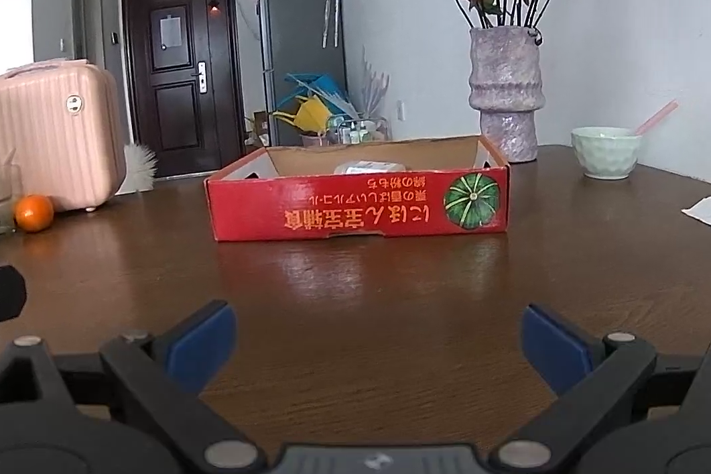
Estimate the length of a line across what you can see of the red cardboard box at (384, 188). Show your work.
Physical size ≈ 32.0 cm
Edge pixels: (208, 197), (508, 183)
Size in the image = √((508 − 208)² + (197 − 183)²) = 300 px
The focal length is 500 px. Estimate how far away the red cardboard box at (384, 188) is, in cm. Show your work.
Depth = focal length × physical size ÷ size in the image = 500 × 32.0 ÷ 300 = 53.3 cm
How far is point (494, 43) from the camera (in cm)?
81.1
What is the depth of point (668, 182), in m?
0.66
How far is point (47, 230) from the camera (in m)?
0.62
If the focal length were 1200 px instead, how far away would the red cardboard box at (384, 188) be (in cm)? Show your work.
Depth = focal length × physical size ÷ size in the image = 1200 × 32.0 ÷ 300 = 128.0 cm
